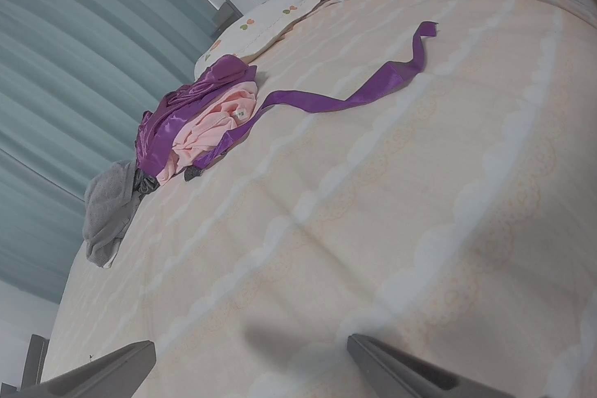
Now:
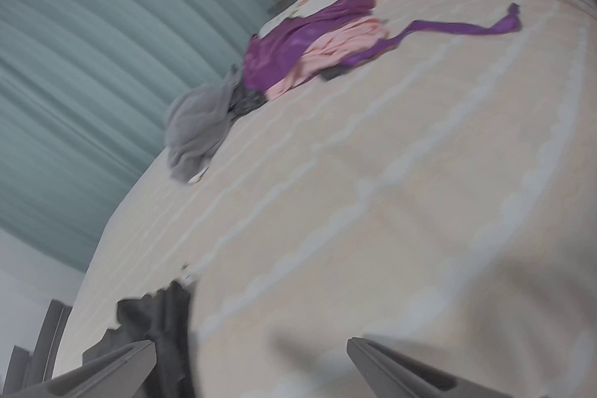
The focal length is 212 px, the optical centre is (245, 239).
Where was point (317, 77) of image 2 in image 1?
[182, 174]
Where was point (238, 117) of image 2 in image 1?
[143, 195]
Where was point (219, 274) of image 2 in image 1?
hidden
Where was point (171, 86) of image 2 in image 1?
[121, 122]
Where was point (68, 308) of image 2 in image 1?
[46, 343]
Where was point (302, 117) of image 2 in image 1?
[157, 233]
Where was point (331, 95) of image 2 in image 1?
[177, 210]
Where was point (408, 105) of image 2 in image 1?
[197, 260]
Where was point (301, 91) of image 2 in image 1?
[173, 186]
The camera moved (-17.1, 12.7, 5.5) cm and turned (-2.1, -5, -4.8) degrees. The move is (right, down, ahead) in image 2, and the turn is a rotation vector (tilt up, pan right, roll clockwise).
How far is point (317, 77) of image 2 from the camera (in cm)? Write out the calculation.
Match in image 1: (182, 174)
Lens distortion: too large to triangulate
Estimated depth ≈ 28.0 cm
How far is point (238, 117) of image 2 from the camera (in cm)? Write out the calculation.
Match in image 1: (143, 195)
Lens distortion: too large to triangulate
Estimated depth ≈ 43.1 cm
